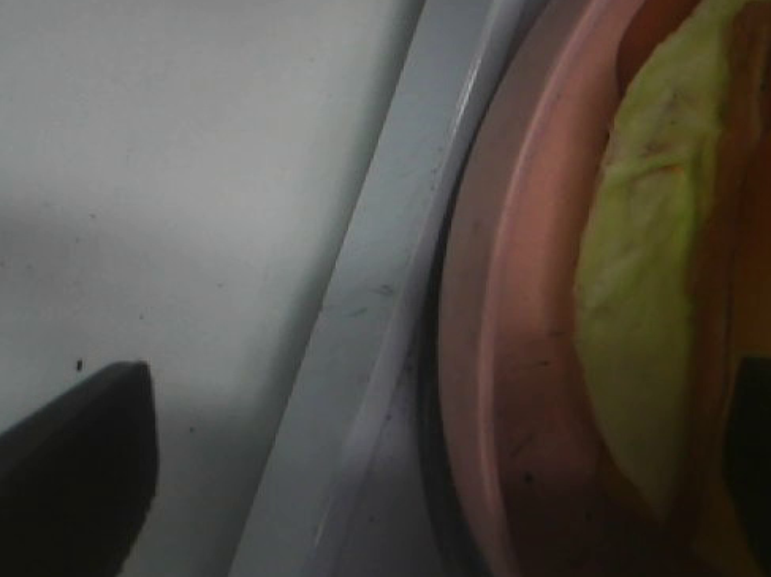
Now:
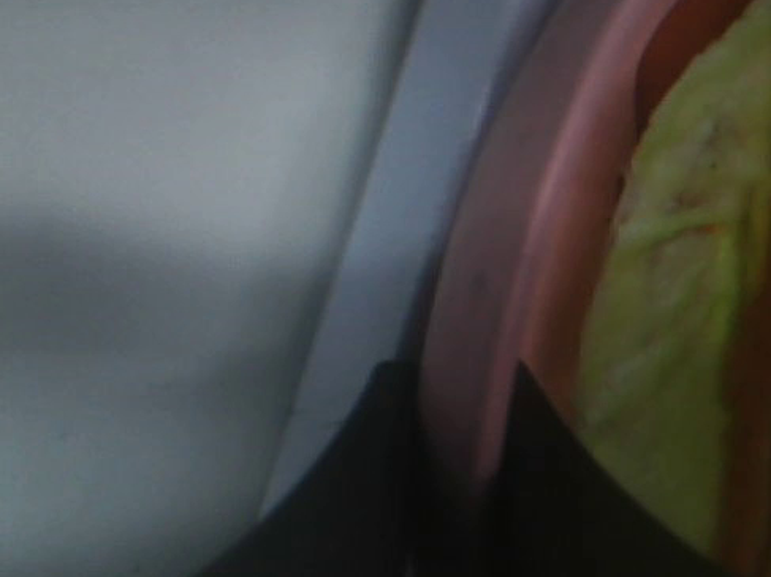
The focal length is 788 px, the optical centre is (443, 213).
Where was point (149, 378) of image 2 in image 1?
[206, 283]
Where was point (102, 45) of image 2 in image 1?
[189, 19]
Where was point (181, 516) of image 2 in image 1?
[222, 394]
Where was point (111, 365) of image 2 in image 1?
[178, 269]
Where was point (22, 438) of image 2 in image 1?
[110, 319]
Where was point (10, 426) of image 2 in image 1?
[101, 308]
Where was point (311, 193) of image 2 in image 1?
[338, 147]
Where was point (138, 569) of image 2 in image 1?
[187, 433]
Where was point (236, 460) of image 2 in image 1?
[267, 355]
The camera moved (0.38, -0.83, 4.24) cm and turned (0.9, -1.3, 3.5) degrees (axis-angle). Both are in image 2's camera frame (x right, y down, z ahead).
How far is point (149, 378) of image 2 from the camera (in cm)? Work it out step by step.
In image 1: (206, 283)
Lens distortion: small
Corrected for the turn = (206, 283) rotated by (-0.9, 1.3, -3.5) degrees = (230, 309)
Disparity in x = 230 - 149 = 81 px
Pixels from centre = 230 - 443 = -213 px
Depth = (focal length * move right - pixels from centre * move ahead) / disparity = (788 * 0.38 - (-213) * 4.24) / 81 = (299.44 - (-903.12)) / 81 = 1202.56 / 81 = 14.8 cm
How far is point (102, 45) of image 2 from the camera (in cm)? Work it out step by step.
In image 1: (189, 19)
Lens distortion: small
Corrected for the turn = (189, 19) rotated by (-0.9, 1.3, -3.5) degrees = (199, 49)
Disparity in x = 199 - 102 = 97 px
Pixels from centre = 199 - 443 = -244 px
Depth = (focal length * move right - pixels from centre * move ahead) / disparity = (788 * 0.38 - (-244) * 4.24) / 97 = (299.44 - (-1034.56)) / 97 = 1334 / 97 = 13.8 cm
